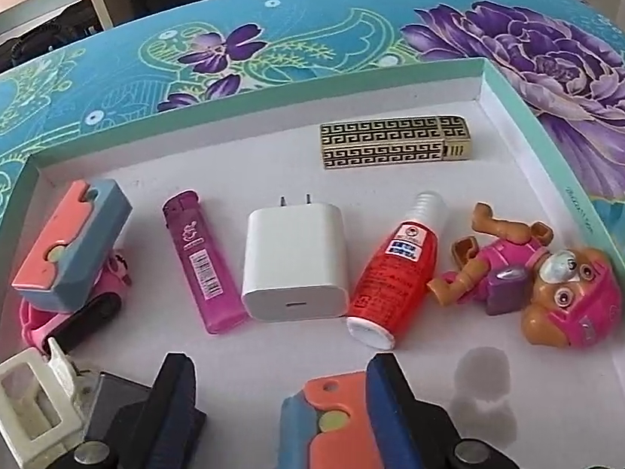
Q1. For the longest reach from an image edge to the tray at (565, 414), should the arm enter from the right or left edge?
A1. Left.

Q2. If you're looking at the glue bottle at (389, 292) in the image and want to look at the white clip at (38, 400) next, which way do you shift your gaze, left or right?
A2. Left.

Q3. If you cut the photo in half but wanted to keep the pink lighter at (217, 299), which half would you keep, right or left?
A3. Left.

Q4. Is the white clip at (38, 400) closest to the left or right edge of the photo?
A4. Left.

